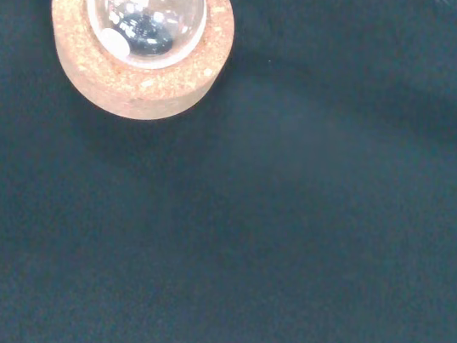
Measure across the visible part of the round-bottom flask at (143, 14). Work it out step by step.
True size ≈ 5.0 cm
Endpoints: (88, 14), (206, 14)
Apparent size = 206 − 88 = 118 px
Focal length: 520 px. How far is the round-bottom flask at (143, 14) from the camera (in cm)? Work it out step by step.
Distance = focal length × true size / apparent size = 520 × 5.0 / 118 = 22.0 cm
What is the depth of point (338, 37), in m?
0.28
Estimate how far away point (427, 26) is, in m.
0.30
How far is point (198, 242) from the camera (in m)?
0.24
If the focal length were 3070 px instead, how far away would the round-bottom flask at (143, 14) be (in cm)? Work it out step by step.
Distance = focal length × true size / apparent size = 3070 × 5.0 / 118 = 130.1 cm
